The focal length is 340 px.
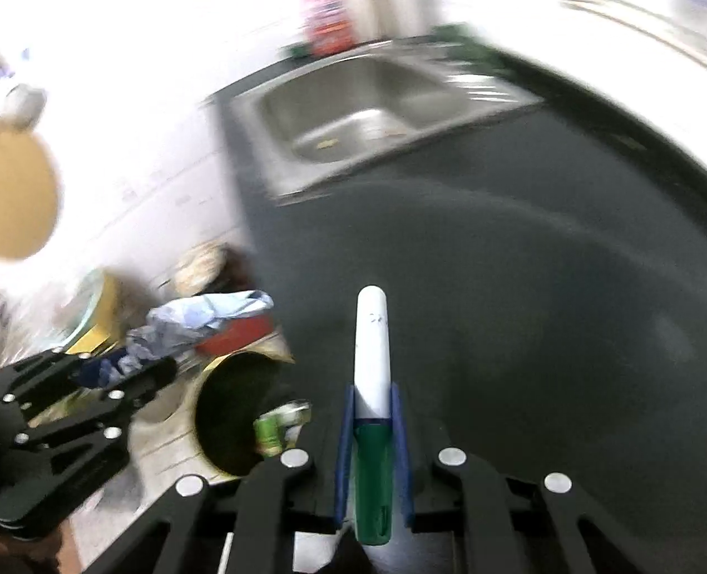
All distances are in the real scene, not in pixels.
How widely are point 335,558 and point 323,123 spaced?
1096 millimetres

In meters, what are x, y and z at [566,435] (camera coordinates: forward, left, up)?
(0.187, -0.148, -0.102)

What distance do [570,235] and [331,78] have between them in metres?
0.665

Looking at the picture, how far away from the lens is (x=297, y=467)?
0.074 m

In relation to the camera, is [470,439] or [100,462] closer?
[100,462]

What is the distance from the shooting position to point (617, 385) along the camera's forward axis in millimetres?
192

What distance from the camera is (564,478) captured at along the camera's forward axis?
6.1 centimetres

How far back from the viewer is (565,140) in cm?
35.3

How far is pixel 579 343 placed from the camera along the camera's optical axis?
0.721 ft

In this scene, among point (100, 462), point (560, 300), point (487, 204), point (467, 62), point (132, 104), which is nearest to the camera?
point (100, 462)

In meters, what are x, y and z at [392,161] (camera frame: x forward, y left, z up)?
(0.389, -0.045, 0.152)

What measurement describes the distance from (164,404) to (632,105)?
1.540m

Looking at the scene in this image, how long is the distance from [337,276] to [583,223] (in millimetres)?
249

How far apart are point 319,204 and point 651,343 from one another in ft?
1.182

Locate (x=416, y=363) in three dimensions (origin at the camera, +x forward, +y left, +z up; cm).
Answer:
(24.7, -4.7, -5.7)

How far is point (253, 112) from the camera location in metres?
0.584

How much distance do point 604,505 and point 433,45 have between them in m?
0.698

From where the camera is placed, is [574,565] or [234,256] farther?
[234,256]

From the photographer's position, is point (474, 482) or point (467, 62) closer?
point (474, 482)

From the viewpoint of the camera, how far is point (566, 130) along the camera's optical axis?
36.4cm

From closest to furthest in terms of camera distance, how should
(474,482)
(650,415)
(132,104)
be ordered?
(474,482), (650,415), (132,104)

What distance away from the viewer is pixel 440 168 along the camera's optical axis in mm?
363

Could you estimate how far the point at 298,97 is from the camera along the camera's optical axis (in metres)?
0.702
